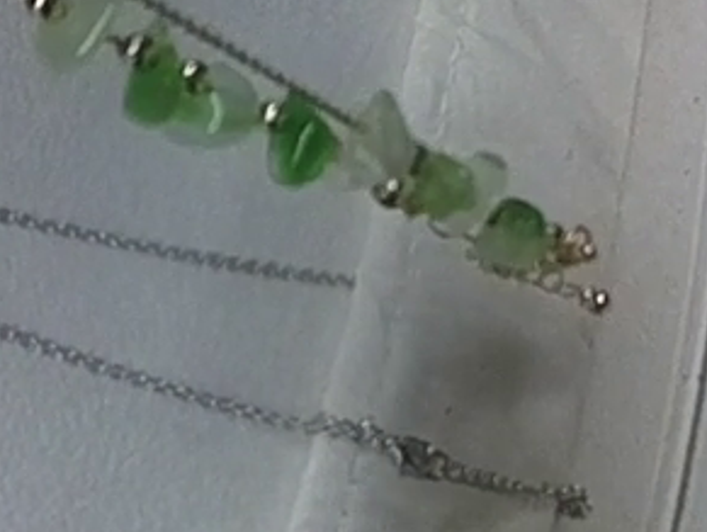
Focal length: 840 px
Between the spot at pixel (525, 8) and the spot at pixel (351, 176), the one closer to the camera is the spot at pixel (351, 176).
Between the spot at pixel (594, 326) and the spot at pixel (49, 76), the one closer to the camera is the spot at pixel (49, 76).
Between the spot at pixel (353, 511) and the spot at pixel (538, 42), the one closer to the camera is the spot at pixel (353, 511).
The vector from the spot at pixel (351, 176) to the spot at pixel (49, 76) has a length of 4 centimeters.
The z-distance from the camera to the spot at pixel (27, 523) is 9 centimeters.
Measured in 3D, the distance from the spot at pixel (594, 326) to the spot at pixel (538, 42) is 5 centimeters.
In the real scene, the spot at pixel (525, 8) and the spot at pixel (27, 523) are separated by 11 centimeters, point to point.
